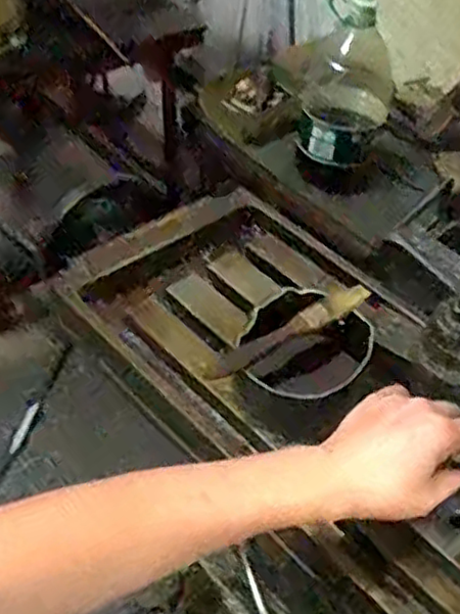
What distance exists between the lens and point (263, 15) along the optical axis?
2.254m

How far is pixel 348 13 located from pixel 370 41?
0.067 meters

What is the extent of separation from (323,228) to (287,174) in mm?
140

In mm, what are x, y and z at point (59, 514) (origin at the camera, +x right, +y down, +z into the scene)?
(-80, 99, 343)

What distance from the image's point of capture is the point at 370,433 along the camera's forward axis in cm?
43.2

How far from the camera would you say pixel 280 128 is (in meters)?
1.544

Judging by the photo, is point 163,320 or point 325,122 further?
point 325,122

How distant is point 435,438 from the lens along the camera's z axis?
16.86 inches

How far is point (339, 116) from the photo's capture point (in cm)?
145.2

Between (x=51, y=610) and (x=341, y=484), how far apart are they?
170mm

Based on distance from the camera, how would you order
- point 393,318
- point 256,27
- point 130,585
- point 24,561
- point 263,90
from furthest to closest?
point 256,27, point 263,90, point 393,318, point 130,585, point 24,561

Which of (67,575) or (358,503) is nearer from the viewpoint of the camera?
(67,575)

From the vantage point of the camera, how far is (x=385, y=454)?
421 mm

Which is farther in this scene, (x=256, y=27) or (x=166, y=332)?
(x=256, y=27)

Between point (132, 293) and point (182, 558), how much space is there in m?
0.347

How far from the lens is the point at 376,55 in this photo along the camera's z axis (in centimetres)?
140.8

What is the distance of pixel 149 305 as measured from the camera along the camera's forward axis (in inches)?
26.52

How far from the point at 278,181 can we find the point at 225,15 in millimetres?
1019

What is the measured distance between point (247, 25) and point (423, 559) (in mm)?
2111

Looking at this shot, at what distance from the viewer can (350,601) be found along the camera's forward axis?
585mm

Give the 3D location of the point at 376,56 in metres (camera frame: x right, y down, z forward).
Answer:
(0.291, -0.494, 1.410)

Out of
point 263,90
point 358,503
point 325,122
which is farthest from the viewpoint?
point 263,90

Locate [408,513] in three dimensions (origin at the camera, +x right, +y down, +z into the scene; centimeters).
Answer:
(11.2, 13.0, 43.8)
